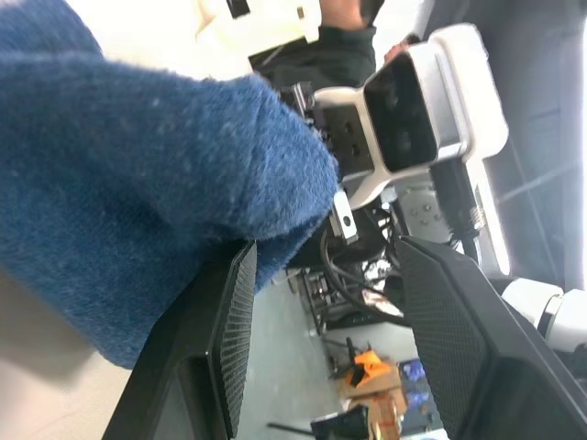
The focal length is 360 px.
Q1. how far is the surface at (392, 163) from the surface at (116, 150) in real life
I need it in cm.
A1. 12.0

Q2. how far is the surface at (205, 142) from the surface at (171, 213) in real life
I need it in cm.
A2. 1.9

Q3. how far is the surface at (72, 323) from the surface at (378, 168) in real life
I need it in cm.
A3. 13.3

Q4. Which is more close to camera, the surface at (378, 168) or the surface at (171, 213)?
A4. surface at (171, 213)

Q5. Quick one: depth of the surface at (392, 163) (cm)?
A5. 15.8

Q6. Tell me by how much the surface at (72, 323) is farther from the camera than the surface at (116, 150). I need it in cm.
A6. 2.1

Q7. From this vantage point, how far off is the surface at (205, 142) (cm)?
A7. 6.4

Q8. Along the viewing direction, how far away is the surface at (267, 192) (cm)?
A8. 7.3

